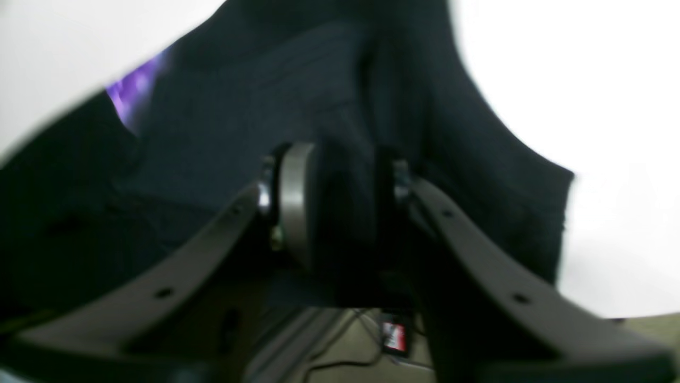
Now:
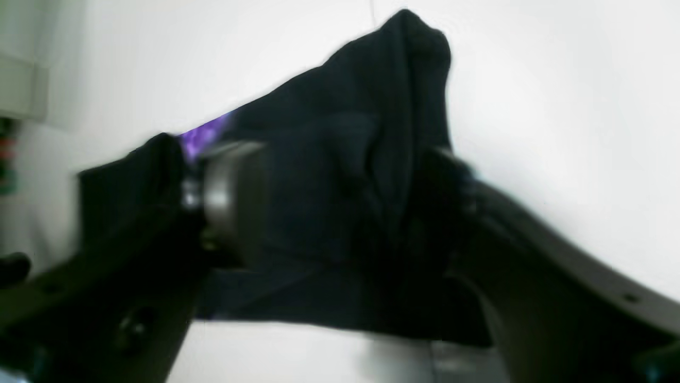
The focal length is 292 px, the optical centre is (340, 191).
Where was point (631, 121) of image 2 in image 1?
out of view
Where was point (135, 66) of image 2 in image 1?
out of view
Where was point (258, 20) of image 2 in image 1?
out of view
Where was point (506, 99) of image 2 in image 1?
out of view
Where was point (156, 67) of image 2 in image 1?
out of view
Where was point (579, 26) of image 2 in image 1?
out of view
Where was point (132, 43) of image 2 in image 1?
out of view
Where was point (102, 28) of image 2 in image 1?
out of view
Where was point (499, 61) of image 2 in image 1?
out of view
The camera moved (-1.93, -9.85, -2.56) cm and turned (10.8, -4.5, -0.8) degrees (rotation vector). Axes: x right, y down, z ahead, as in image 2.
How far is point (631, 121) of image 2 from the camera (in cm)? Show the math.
In image 1: out of view, so can't triangulate
Depth by eye ≈ 16.7 cm
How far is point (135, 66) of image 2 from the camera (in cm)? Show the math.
In image 1: out of view, so can't triangulate
Depth by eye ≈ 38.0 cm
